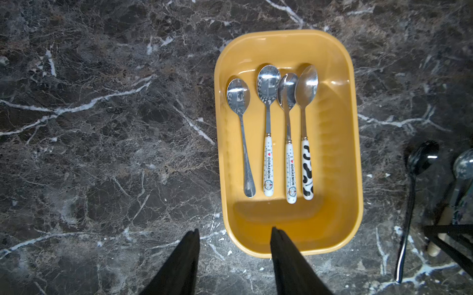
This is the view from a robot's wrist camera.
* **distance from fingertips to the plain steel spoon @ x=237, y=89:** 7.2 inches
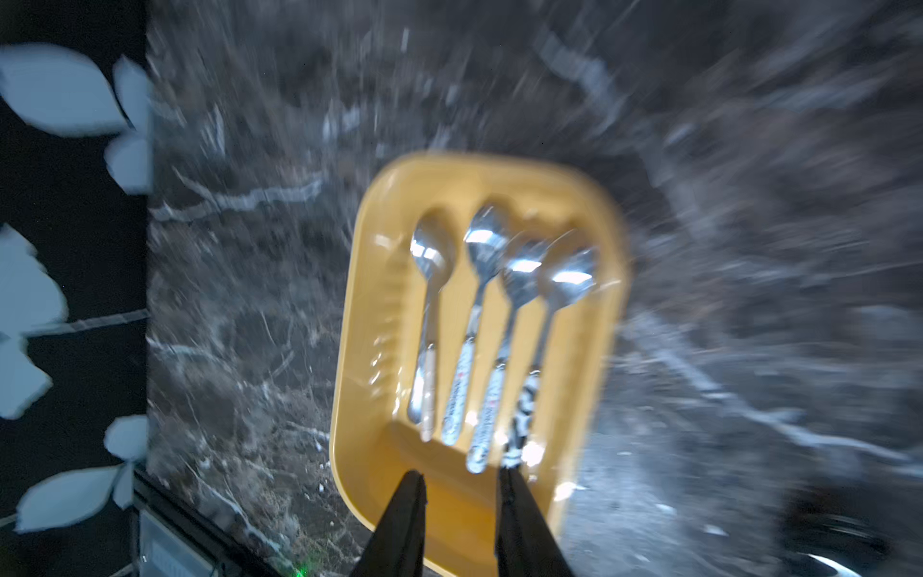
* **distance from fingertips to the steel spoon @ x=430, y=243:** 6.8 inches
